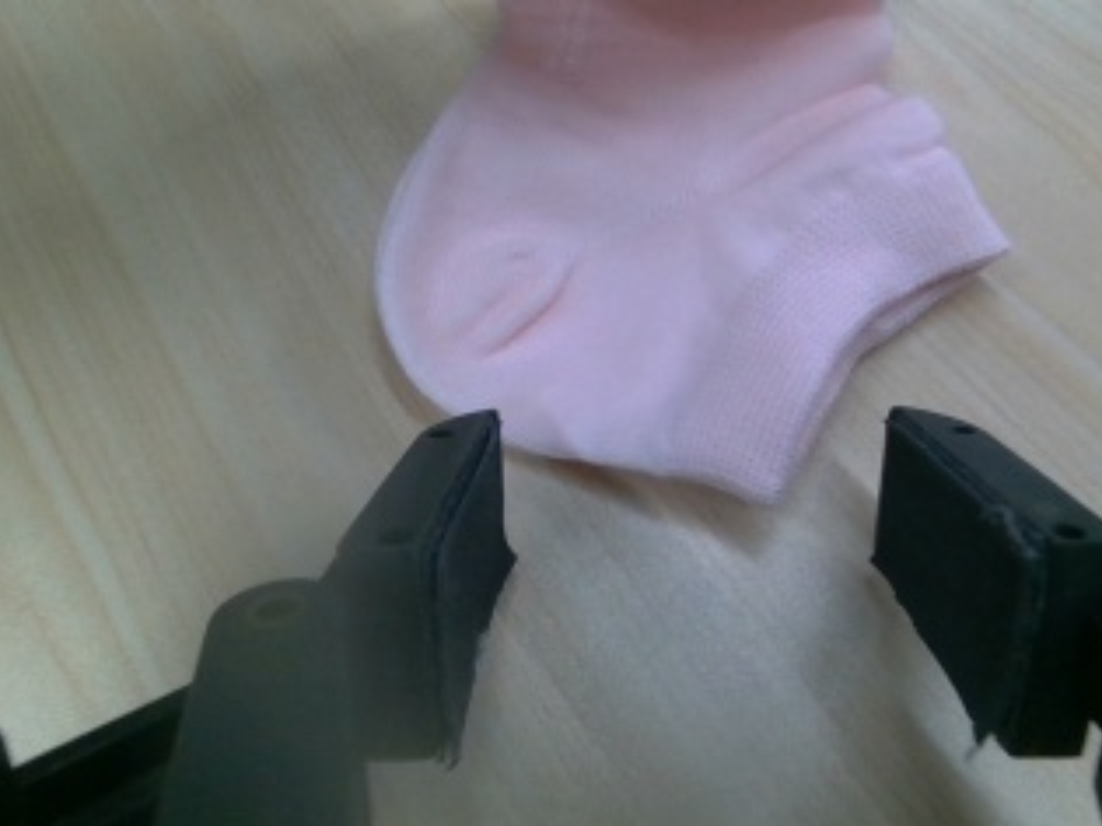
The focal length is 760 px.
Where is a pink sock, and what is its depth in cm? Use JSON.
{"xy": [683, 215], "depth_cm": 13.6}
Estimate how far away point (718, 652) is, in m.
0.10
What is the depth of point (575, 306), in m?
0.13
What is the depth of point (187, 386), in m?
0.13
